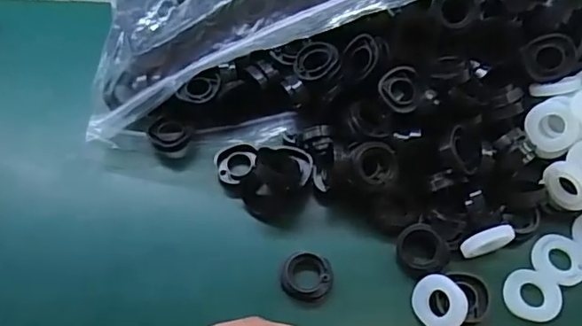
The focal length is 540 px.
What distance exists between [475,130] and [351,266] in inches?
3.82

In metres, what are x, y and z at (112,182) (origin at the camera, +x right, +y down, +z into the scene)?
(-0.103, 0.011, 0.311)

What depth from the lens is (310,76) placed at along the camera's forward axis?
29.6 cm

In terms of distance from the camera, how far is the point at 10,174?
31.0 cm

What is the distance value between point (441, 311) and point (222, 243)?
117 mm

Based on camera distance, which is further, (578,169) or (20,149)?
(20,149)

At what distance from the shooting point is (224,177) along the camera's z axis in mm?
305

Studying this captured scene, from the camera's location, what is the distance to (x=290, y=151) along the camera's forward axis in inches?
11.67

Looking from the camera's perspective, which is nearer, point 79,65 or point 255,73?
point 255,73

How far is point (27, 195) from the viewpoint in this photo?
30.4 centimetres

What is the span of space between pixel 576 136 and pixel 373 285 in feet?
0.435

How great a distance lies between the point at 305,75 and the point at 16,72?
0.189 meters

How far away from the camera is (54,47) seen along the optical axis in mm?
353

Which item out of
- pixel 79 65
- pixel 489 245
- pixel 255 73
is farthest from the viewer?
pixel 79 65

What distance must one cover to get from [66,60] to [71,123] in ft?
0.158

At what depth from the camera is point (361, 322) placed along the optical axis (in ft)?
0.910

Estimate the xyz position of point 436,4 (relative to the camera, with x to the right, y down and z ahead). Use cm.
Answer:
(8.0, -8.7, 29.8)

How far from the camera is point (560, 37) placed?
299 mm

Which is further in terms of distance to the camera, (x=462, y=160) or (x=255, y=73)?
(x=255, y=73)

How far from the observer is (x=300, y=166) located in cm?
29.5

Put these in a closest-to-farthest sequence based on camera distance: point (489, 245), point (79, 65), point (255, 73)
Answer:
1. point (489, 245)
2. point (255, 73)
3. point (79, 65)

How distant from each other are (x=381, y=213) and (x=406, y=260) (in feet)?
0.091

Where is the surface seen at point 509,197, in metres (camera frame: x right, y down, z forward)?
(0.117, 0.019, 0.290)
